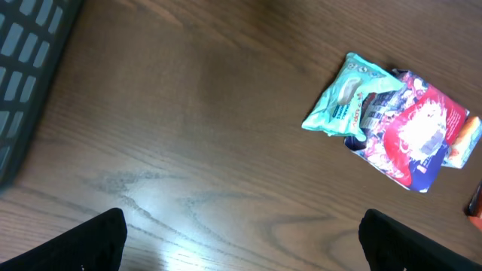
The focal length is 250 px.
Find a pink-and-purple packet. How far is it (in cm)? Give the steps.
Location: (412, 117)
Endpoints: (380, 170), (434, 87)
Size in pixels = √((434 - 380)² + (170 - 87)²) = 99 px
Real size ≈ 13.1 cm
Depth = focal length × real size / size in pixels = 250 × 13.1 / 99 = 33.1 cm
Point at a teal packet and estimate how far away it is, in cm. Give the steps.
Location: (362, 79)
Endpoints: (333, 135), (377, 66)
Size in pixels = √((377 - 333)² + (135 - 66)²) = 82 px
Real size ≈ 10.6 cm
Depth = focal length × real size / size in pixels = 250 × 10.6 / 82 = 32.3 cm
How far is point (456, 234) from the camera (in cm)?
39.9
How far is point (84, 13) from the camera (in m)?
0.292
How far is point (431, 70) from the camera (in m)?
0.380
